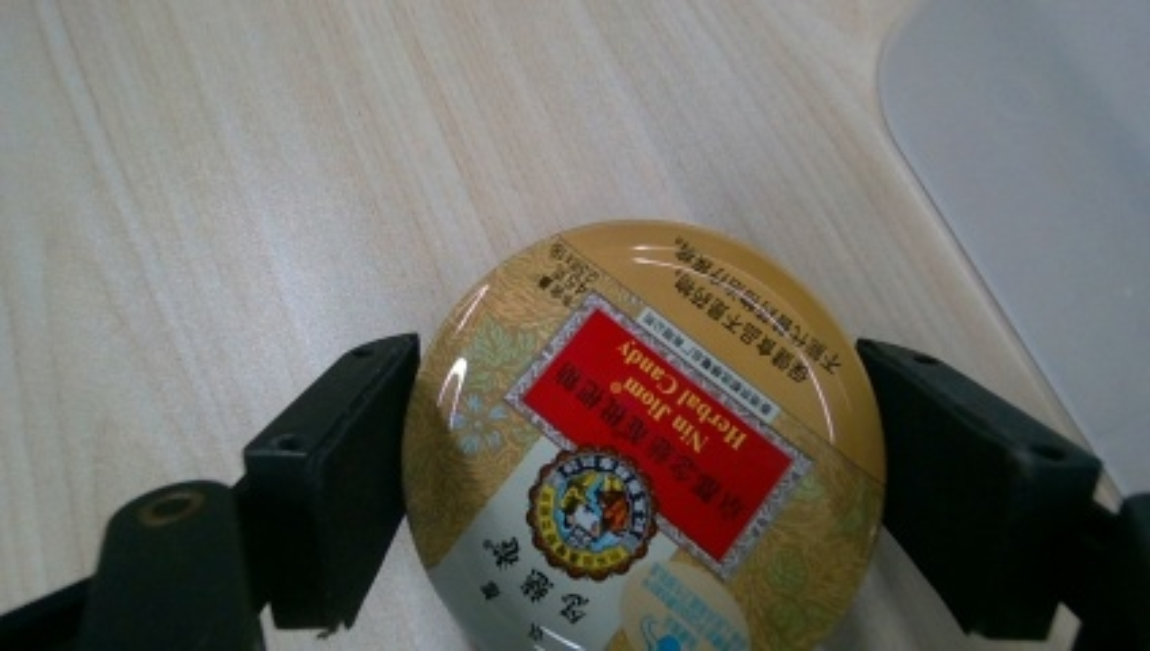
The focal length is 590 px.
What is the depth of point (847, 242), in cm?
11.6
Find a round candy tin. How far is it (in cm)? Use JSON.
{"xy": [644, 440], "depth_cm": 8.6}
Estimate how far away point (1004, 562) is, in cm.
6.4
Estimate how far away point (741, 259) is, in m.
0.092
